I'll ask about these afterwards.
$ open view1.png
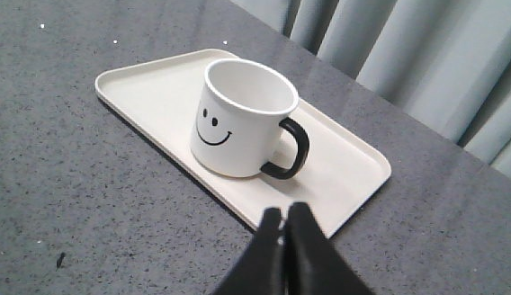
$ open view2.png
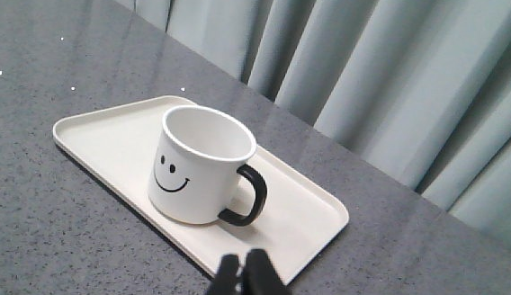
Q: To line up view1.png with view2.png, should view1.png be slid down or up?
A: down
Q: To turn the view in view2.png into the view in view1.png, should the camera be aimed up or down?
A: down
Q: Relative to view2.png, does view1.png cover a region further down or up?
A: down
